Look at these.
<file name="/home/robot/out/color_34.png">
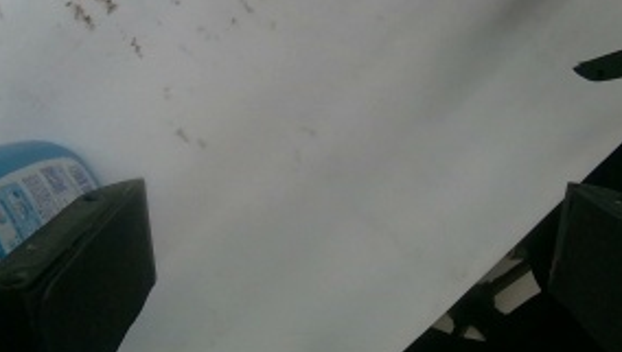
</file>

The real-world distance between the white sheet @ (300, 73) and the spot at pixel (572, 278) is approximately 162 mm.
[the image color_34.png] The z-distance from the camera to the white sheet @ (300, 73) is 227 mm.
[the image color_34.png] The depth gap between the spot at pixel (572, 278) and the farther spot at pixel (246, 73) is 132 mm.
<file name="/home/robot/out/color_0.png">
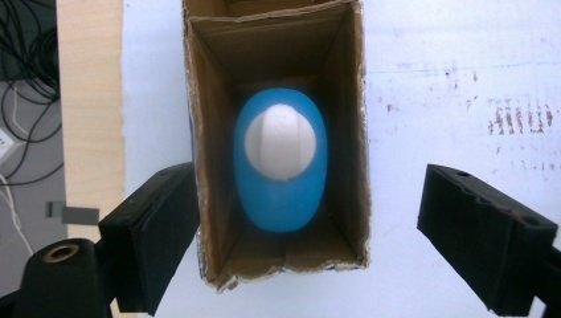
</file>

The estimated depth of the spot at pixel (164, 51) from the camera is 334 mm.
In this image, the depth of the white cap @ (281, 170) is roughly 132 mm.
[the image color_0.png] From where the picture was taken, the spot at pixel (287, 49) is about 221 mm away.
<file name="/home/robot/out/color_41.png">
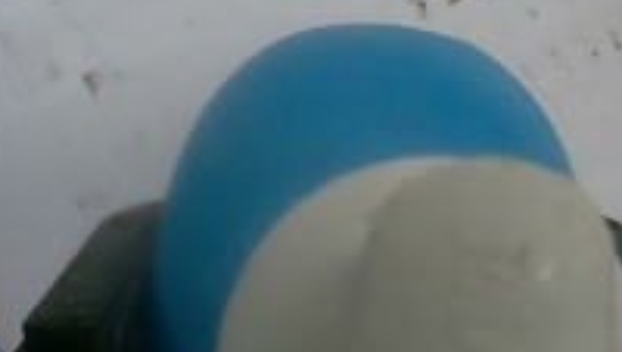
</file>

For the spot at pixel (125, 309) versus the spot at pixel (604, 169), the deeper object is the spot at pixel (604, 169).
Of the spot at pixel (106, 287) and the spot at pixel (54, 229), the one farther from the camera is the spot at pixel (54, 229).
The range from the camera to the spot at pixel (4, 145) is 232 mm.
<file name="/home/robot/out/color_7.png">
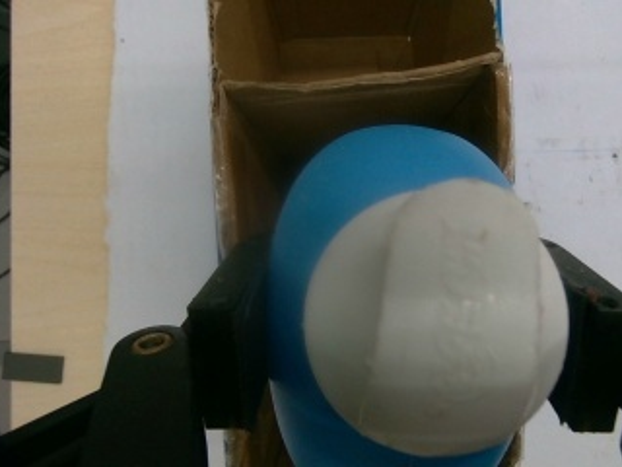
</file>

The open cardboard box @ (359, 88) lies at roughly 149 mm from the camera.
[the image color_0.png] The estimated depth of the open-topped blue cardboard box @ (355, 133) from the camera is 170 mm.
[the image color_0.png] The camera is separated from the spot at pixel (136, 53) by 337 mm.
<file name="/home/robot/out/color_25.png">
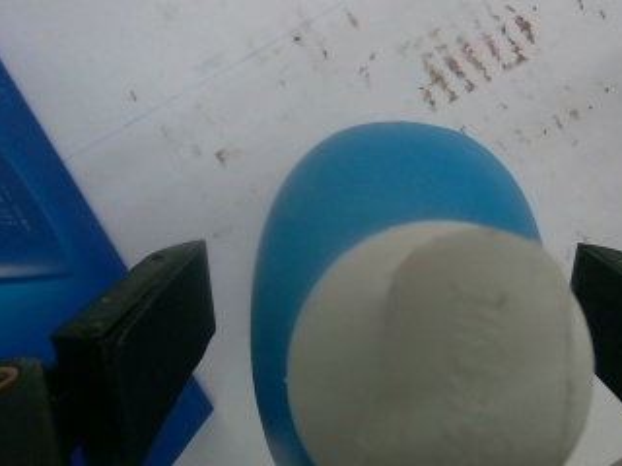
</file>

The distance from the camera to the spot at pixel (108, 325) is 66 mm.
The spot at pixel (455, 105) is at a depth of 225 mm.
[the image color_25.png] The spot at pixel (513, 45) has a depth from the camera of 222 mm.
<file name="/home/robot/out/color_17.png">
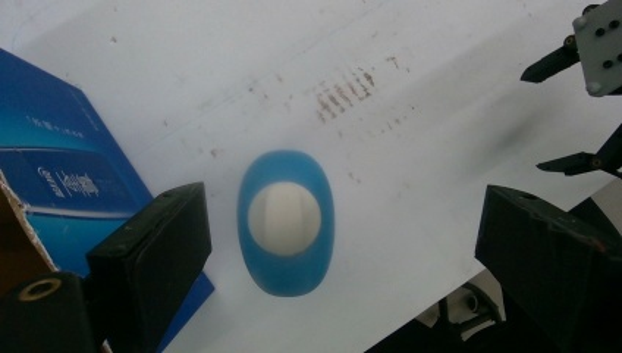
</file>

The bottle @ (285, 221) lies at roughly 135 mm from the camera.
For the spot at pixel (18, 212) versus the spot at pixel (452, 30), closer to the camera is the spot at pixel (18, 212).
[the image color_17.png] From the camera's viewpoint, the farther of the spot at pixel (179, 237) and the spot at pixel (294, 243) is the spot at pixel (294, 243).
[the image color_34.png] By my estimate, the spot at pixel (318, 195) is 238 mm from the camera.
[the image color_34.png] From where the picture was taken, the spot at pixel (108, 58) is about 213 mm away.
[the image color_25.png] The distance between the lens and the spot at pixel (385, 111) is 228 mm.
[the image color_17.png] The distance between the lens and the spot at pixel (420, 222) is 339 mm.
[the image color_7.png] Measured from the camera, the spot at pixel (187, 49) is 327 mm away.
